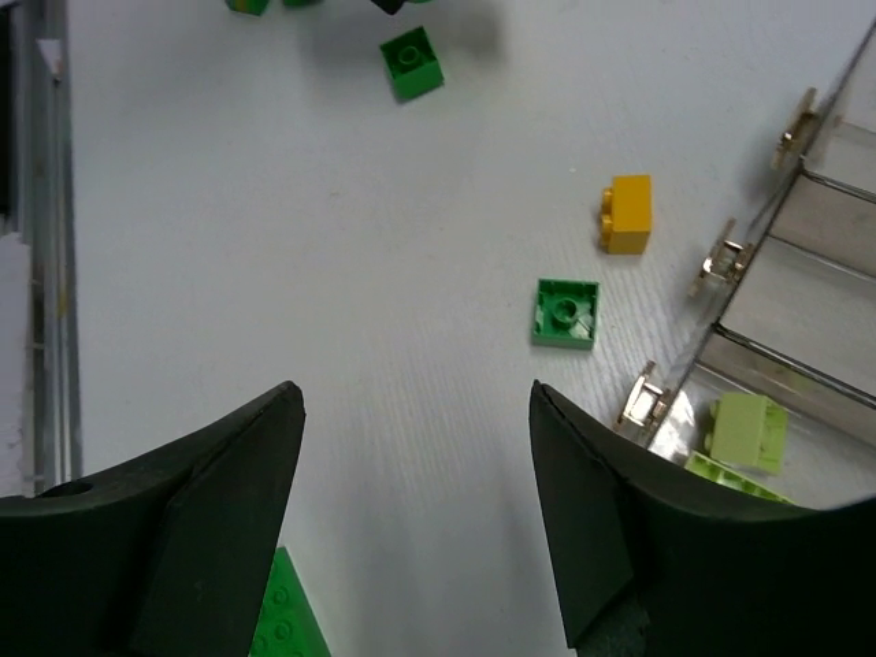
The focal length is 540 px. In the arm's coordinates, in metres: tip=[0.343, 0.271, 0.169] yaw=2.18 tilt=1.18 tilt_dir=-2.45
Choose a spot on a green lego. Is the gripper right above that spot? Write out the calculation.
Green lego: pixel (565, 314)
Where the gripper would land: (482, 443)
Gap right in the picture ≈ 0.048 m
Gap up in the picture ≈ 0.067 m
Picture right, in the arm's axes = (cos(yaw), sin(yaw)) = (cos(2.18), sin(2.18)) = (-0.572, 0.820)
Picture up, in the arm's axes = (-sin(yaw), cos(yaw)) = (-0.820, -0.572)
Move = gap right × picture right + gap up × picture up = 0.048 × (-0.572, 0.820) + 0.067 × (-0.820, -0.572) = (-0.082, 0.001) m
Goal = tip + move = (0.343, 0.271) + (-0.082, 0.001) = (0.261, 0.272) m
Distance to move = √((-0.082)² + 0.001²) = 0.082 m
Lined up (within 0.02 m)? 0.082 ≥ 0.02, so no
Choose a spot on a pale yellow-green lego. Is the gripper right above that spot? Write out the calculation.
Pale yellow-green lego: pixel (749, 433)
Where the gripper would land: (482, 443)
Gap right in the picture ≈ 0.121 m
Gap up in the picture ≈ -0.001 m
Picture right, in the arm's axes = (cos(yaw), sin(yaw)) = (cos(2.18), sin(2.18)) = (-0.572, 0.820)
Picture up, in the arm's axes = (-sin(yaw), cos(yaw)) = (-0.820, -0.572)
Move = gap right × picture right + gap up × picture up = 0.121 × (-0.572, 0.820) + (-0.001) × (-0.820, -0.572) = (-0.068, 0.100) m
Goal = tip + move = (0.343, 0.271) + (-0.068, 0.100) = (0.275, 0.371) m
Distance to move = √((-0.068)² + 0.100²) = 0.121 m
Lined up (within 0.02 m)? 0.121 ≥ 0.02, so no
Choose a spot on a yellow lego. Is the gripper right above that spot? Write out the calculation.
Yellow lego: pixel (627, 214)
Where the gripper would land: (482, 443)
Gap right in the picture ≈ 0.081 m
Gap up in the picture ≈ 0.111 m
Picture right, in the arm's axes = (cos(yaw), sin(yaw)) = (cos(2.18), sin(2.18)) = (-0.572, 0.820)
Picture up, in the arm's axes = (-sin(yaw), cos(yaw)) = (-0.820, -0.572)
Move = gap right × picture right + gap up × picture up = 0.081 × (-0.572, 0.820) + 0.111 × (-0.820, -0.572) = (-0.137, 0.003) m
Goal = tip + move = (0.343, 0.271) + (-0.137, 0.003) = (0.206, 0.274) m
Distance to move = √((-0.137)² + 0.003²) = 0.137 m
Lined up (within 0.02 m)? 0.137 ≥ 0.02, so no
